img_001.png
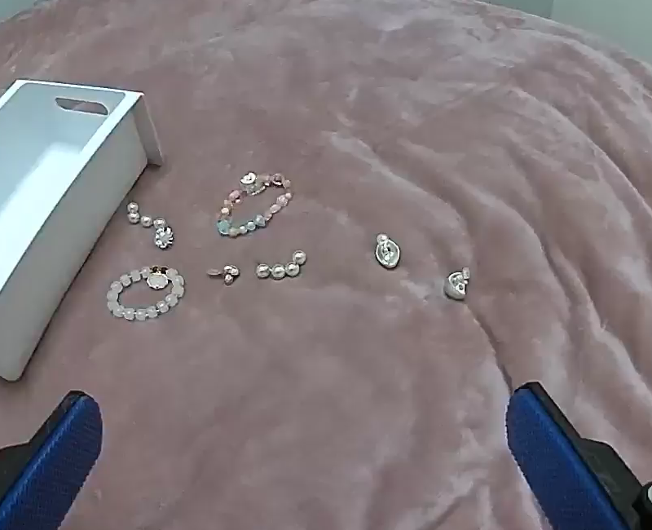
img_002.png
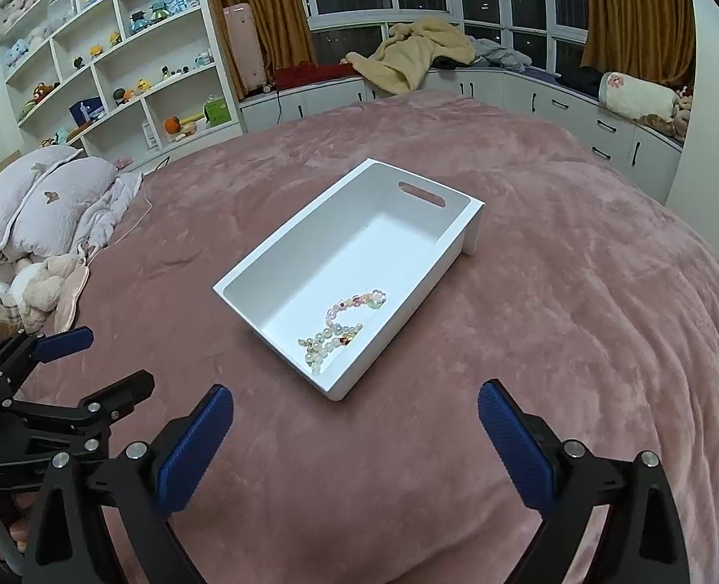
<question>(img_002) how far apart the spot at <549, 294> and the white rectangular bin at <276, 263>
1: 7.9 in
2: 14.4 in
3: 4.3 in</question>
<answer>2</answer>
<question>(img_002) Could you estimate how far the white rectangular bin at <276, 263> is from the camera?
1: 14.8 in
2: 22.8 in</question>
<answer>1</answer>
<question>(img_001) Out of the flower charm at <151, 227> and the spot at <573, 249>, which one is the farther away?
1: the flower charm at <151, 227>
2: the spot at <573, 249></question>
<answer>1</answer>
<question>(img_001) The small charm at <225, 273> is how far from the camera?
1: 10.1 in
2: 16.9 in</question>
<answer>2</answer>
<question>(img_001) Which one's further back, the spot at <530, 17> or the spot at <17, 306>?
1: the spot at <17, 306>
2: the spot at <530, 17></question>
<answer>2</answer>
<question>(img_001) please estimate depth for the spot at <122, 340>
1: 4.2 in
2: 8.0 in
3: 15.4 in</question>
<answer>3</answer>
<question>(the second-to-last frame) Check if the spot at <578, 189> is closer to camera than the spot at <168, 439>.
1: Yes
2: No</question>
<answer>2</answer>
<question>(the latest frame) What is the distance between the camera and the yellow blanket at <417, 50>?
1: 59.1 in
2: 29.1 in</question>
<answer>1</answer>
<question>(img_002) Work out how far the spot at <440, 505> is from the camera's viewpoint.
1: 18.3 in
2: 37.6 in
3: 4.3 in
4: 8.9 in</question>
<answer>4</answer>
